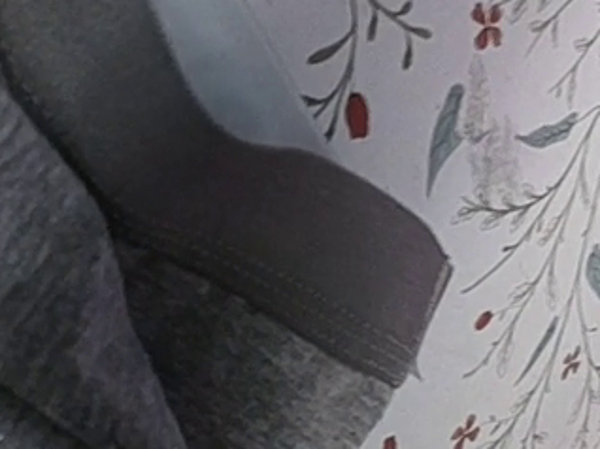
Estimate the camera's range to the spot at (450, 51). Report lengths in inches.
6.6
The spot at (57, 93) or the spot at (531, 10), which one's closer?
spot at (57, 93)
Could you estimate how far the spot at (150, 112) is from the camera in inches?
3.7
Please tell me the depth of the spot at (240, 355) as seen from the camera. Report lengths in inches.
4.4
